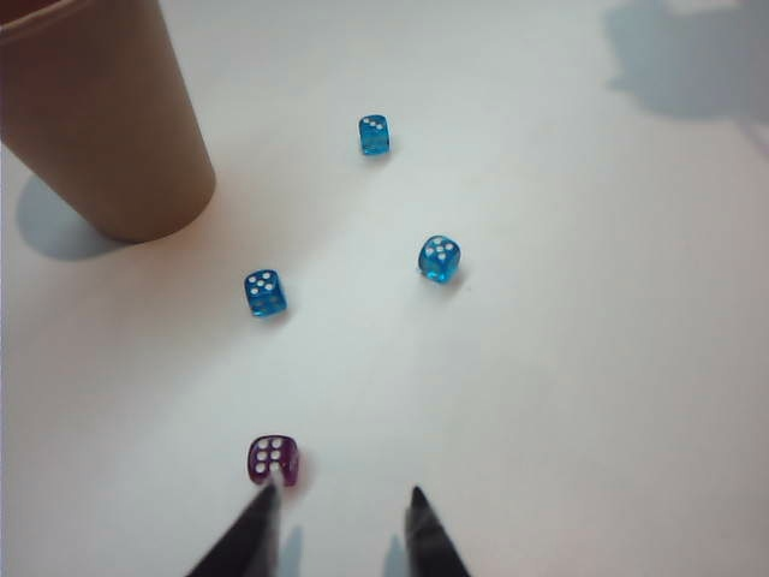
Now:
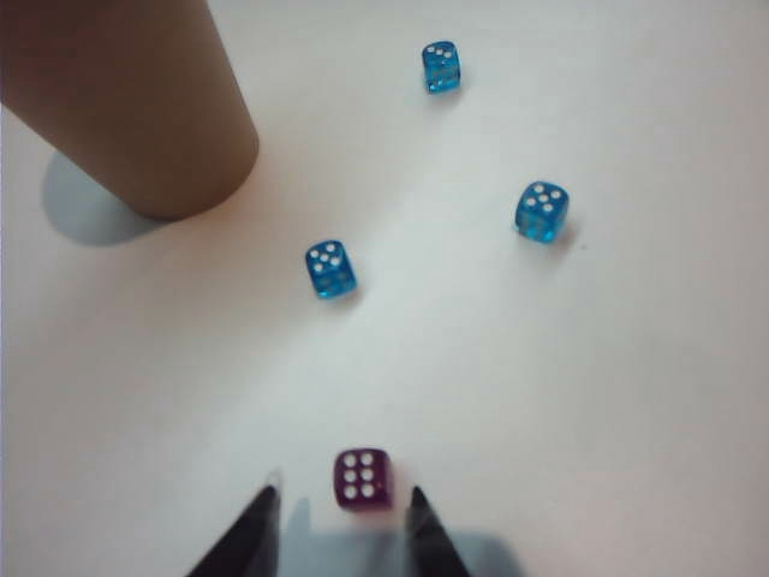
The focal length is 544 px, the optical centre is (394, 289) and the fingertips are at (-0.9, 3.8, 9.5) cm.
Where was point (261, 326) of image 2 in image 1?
[203, 336]
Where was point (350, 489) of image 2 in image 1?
[260, 466]
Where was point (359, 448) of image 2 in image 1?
[272, 435]
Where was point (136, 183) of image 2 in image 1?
[105, 210]
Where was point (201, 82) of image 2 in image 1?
[169, 134]
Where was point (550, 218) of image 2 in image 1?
[444, 264]
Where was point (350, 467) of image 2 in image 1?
[262, 449]
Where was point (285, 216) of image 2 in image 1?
[232, 246]
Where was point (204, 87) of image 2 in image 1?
[171, 138]
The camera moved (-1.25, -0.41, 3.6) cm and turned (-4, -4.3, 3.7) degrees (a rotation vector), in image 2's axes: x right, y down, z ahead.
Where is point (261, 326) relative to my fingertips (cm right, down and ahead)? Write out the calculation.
Match in image 1: (203, 336)
Lens distortion: small
Without the rotation = (203, 336) rotated by (4, 4.3, -3.7) degrees = (251, 308)
Parallax in y = 308 - 326 = -18 px
Pixels from centre = 308 - 289 = 19 px
Depth = (focal length · move down - pixels from centre · move ahead) / parallax = (544 · (-0.41) - 19 · 3.6) / (-18) = (-223.04 - 68.4) / (-18) = -291.44 / (-18) = 16.2 cm
Right of the camera = (x - centre x) · depth / focal length = (261 - 394) · 16.2 / 544 = -4.0 cm
Down from the camera = (y - centre y) · depth / focal length = (326 - 289) · 16.2 / 544 = 1.1 cm
Offset = (right, down, depth) - fingertips = (-4.0, 1.1, 16.2) - (-0.9, 3.8, 9.5) = (-3.1, -2.7, 6.7) cm
Between the fingers? no
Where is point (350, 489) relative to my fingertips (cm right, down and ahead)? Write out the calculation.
Match in image 1: (260, 466)
Lens distortion: small
Without the rotation = (260, 466) rotated by (4, 4.3, -3.7) degrees = (315, 429)
Parallax in y = 429 - 489 = -60 px
Pixels from centre = 429 - 289 = 140 px
Depth = (focal length · move down - pixels from centre · move ahead) / parallax = (544 · (-0.41) - 140 · 3.6) / (-60) = (-223.04 - 504) / (-60) = -727.04 / (-60) = 12.1 cm
Right of the camera = (x - centre x) · depth / focal length = (350 - 394) · 12.1 / 544 = -1.0 cm
Down from the camera = (y - centre y) · depth / focal length = (489 - 289) · 12.1 / 544 = 4.4 cm
Offset = (right, down, depth) - fingertips = (-1.0, 4.4, 12.1) - (-0.9, 3.8, 9.5) = (-0.1, 0.6, 2.6) cm
Between the fingers? no
